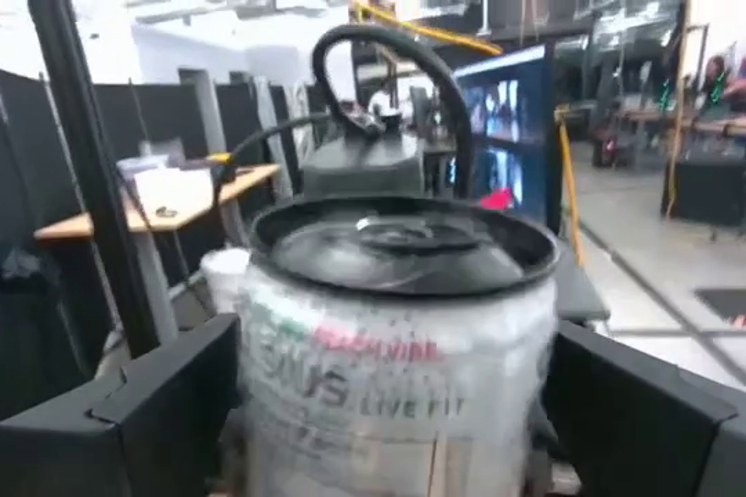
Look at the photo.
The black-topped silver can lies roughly 4 cm from the fingertips.
